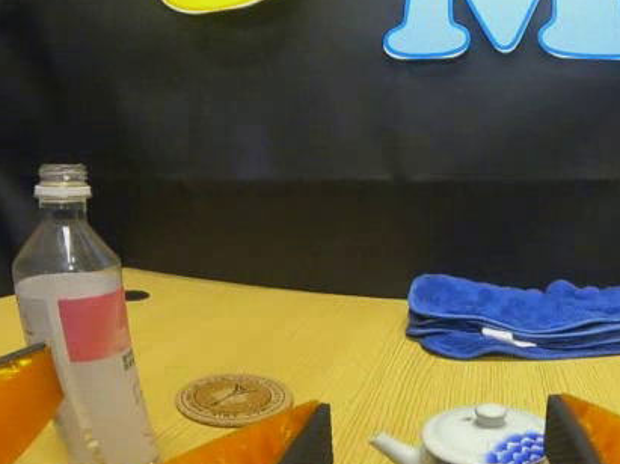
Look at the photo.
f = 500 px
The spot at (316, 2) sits 65 cm from the camera.
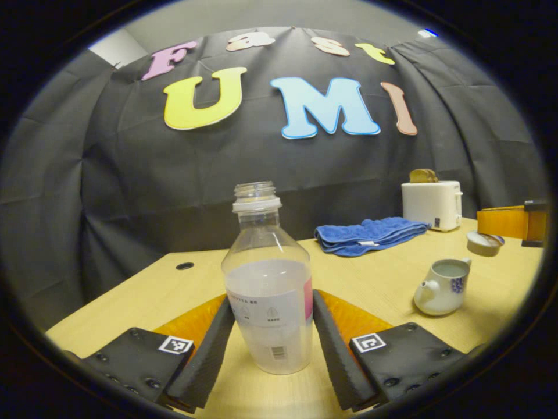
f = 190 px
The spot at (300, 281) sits 10 cm from the camera.
